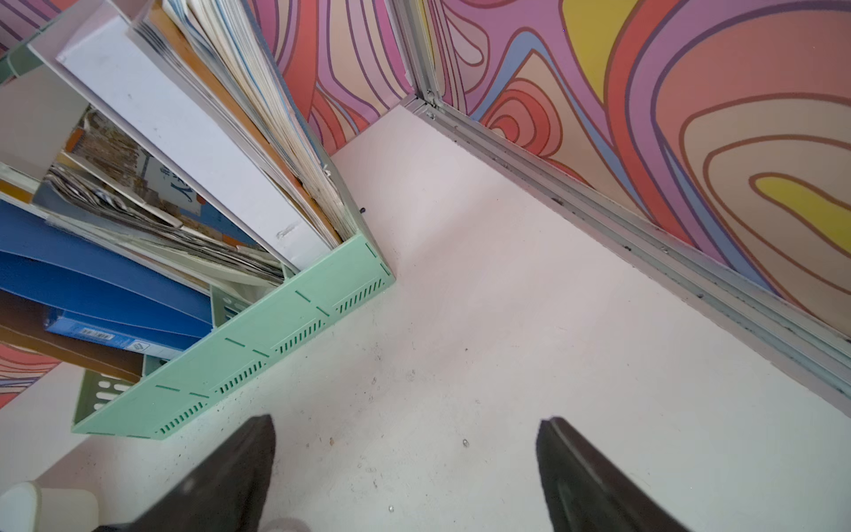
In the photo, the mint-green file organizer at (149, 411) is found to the left of the gripper.
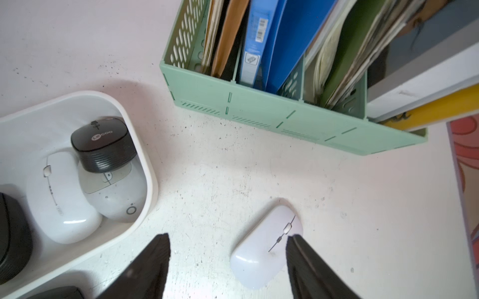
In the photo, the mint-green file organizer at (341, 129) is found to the right of the gripper.
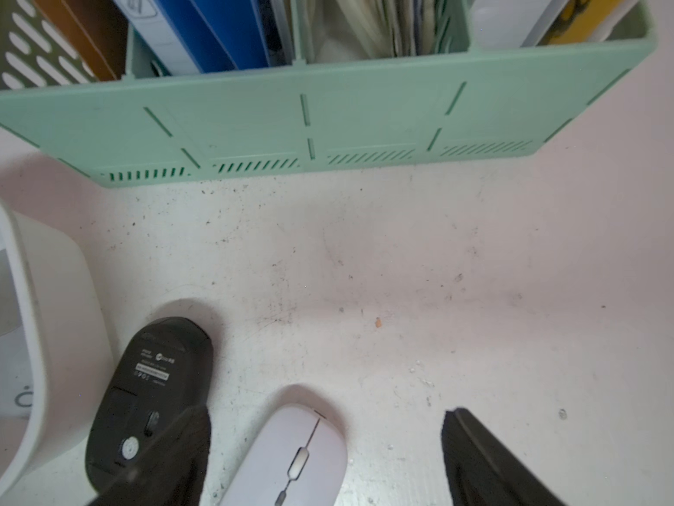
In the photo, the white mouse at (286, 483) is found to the left of the gripper.
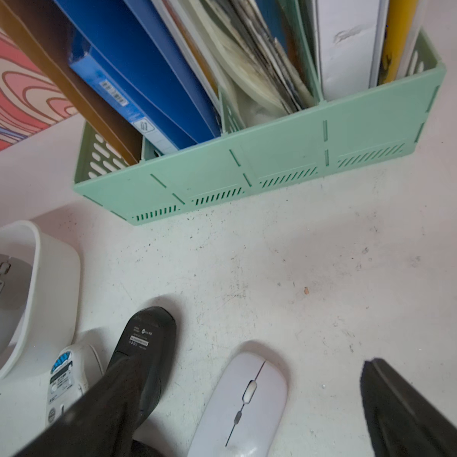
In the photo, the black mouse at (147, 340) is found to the left of the gripper.
